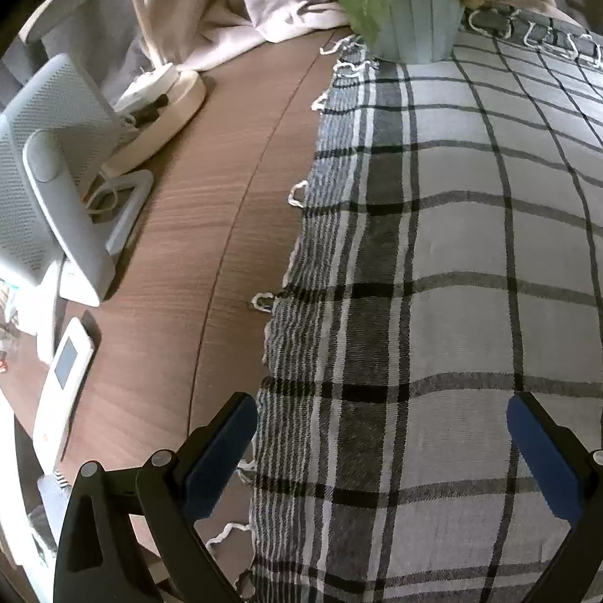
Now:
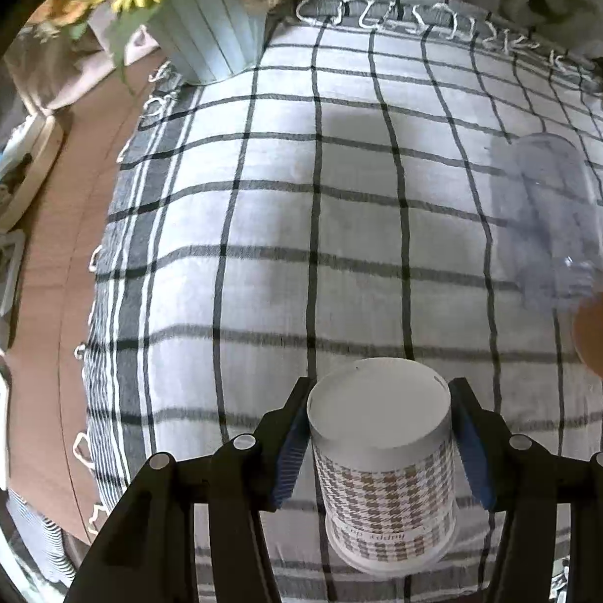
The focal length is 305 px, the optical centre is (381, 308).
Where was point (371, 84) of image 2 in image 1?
[565, 95]
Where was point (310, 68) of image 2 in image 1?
[507, 70]
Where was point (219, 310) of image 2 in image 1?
[513, 259]
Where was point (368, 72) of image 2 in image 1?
[556, 84]
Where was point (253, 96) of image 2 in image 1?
[469, 81]
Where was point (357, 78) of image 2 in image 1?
[552, 87]
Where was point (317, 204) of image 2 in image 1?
[575, 182]
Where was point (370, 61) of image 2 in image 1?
[551, 75]
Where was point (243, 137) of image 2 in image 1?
[480, 111]
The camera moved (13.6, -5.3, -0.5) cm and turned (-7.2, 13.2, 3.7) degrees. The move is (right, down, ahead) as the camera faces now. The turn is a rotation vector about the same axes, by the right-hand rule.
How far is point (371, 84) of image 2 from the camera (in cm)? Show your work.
Same point in image 1: (565, 95)
Lens distortion: too large to triangulate
Depth by eye ≈ 22.9 cm
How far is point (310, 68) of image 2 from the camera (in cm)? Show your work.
Same point in image 1: (507, 70)
Lens distortion: too large to triangulate
Depth by eye ≈ 22.6 cm
